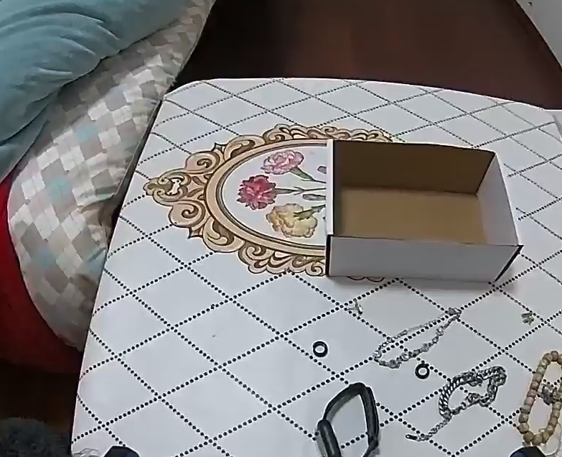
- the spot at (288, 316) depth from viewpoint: 40 centimeters.
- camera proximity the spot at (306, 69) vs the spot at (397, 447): The spot at (397, 447).
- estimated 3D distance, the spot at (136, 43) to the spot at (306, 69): 76 centimeters.
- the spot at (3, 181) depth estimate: 46 centimeters.
